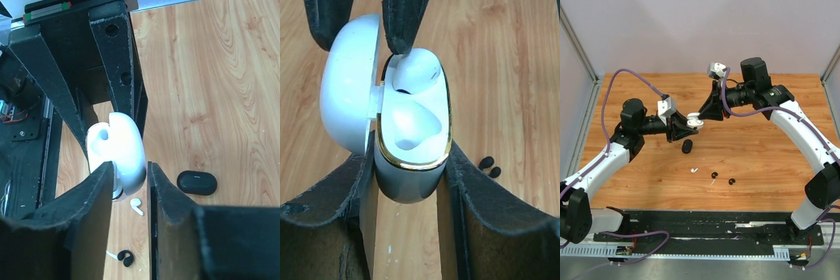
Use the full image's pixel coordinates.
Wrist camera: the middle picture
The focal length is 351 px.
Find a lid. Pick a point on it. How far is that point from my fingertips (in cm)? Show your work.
Where the fingertips would meet: pixel (409, 140), depth: about 14.9 cm
Lid: pixel (347, 84), depth: about 9.2 cm
Ahead = object depth - fingertip depth = 9.2 - 14.9 = -5.7 cm
Right of the fingertips: about -1.6 cm
Down from the fingertips: about -2.1 cm
Total distance = sqrt(ahead^2 + right^2 + down^2) = sqrt((-5.7)^2 + (-1.6)^2 + (-2.1)^2) = 6.3 cm
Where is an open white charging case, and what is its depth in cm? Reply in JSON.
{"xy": [413, 145], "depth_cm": 10.0}
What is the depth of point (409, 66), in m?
0.113
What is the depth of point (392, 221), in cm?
38.3
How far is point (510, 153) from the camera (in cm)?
44.0
